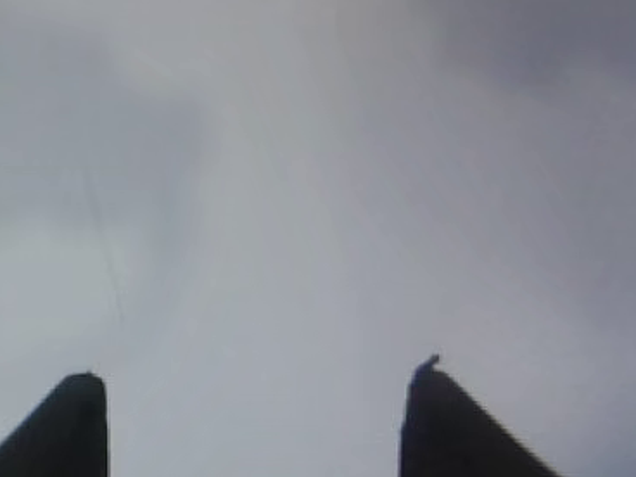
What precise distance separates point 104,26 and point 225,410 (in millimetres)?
136

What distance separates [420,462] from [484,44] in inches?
7.96

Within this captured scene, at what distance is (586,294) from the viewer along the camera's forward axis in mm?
296

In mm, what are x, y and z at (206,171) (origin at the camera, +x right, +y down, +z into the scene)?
(-37, -22, 282)

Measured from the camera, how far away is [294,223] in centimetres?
28.6

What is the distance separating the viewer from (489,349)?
0.969ft

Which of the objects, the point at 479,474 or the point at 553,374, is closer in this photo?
the point at 479,474

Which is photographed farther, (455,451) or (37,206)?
(37,206)

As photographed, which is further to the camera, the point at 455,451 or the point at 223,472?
the point at 223,472

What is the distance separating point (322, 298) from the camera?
28.9 cm

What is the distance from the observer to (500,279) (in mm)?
293

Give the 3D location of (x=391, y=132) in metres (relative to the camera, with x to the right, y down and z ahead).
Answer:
(0.024, -0.036, 0.286)

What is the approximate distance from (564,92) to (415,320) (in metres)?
0.09

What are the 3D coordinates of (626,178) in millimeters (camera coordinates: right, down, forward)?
(101, -20, 293)

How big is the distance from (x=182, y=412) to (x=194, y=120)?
99 millimetres

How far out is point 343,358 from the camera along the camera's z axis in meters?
0.29

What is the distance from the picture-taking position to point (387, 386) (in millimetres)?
294

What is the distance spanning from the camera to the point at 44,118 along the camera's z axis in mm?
276

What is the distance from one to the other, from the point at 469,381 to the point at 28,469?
224 mm

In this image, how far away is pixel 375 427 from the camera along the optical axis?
295mm

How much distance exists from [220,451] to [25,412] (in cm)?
6.8
